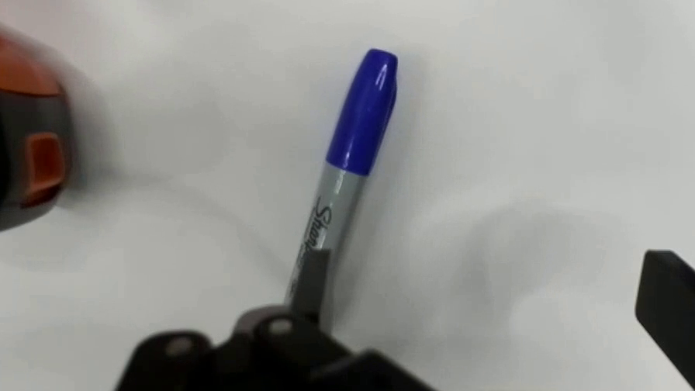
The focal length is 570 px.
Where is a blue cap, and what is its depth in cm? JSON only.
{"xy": [367, 110], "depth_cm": 22.0}
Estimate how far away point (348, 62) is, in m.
0.237
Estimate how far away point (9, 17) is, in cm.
21.9
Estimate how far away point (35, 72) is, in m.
0.197
